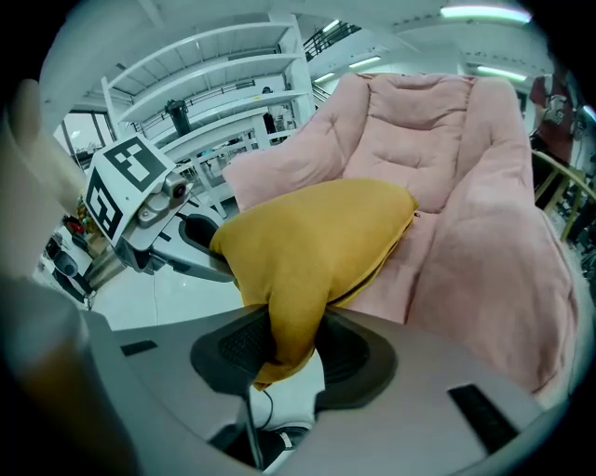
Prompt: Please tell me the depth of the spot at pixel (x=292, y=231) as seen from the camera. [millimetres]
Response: about 103 mm

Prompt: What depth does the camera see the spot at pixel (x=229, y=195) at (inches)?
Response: about 59 in

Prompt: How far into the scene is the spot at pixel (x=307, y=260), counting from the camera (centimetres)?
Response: about 10 cm

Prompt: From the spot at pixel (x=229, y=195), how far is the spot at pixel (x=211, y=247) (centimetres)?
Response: about 159 cm

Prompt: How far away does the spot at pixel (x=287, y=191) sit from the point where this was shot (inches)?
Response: about 15 in

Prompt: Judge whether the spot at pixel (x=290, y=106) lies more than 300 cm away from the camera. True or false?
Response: false

